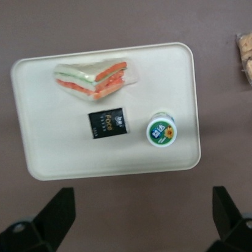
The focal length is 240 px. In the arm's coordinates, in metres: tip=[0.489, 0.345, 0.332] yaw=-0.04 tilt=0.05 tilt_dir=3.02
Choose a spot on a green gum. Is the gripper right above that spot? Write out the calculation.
Green gum: at (160, 129)
Going straight down, the gripper lands at: (163, 119)
Offset right in the image ~ -0.006 m
Offset up in the image ~ -0.019 m
Image right, in the arm's axes = (cos(yaw), sin(yaw)) = (cos(-0.04), sin(-0.04)) = (0.999, -0.040)
Image up, in the arm's axes = (-sin(yaw), cos(yaw)) = (0.040, 0.999)
Move = offset right * image right + offset up * image up = -0.006 * (0.999, -0.040) + (-0.019) * (0.040, 0.999) = (-0.007, -0.019) m
New position = tip + move = (0.489, 0.345) + (-0.007, -0.019) = (0.482, 0.326) m
Distance to move = sqrt((-0.007)**2 + (-0.019)**2) = 0.02025 m
Lined up (within 0.02 m)? 0.02025 >= 0.02, so no
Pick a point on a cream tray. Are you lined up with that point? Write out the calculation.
Cream tray: at (54, 144)
Going straight down, the gripper lands at: (163, 119)
Offset right in the image ~ -0.244 m
Offset up in the image ~ -0.066 m
Image right, in the arm's axes = (cos(yaw), sin(yaw)) = (cos(-0.04), sin(-0.04)) = (0.999, -0.040)
Image up, in the arm's axes = (-sin(yaw), cos(yaw)) = (0.040, 0.999)
Move = offset right * image right + offset up * image up = -0.244 * (0.999, -0.040) + (-0.066) * (0.040, 0.999) = (-0.246, -0.056) m
New position = tip + move = (0.489, 0.345) + (-0.246, -0.056) = (0.243, 0.289) m
Distance to move = sqrt((-0.246)**2 + (-0.056)**2) = 0.252 m
Lined up (within 0.02 m)? 0.252 >= 0.02, so no
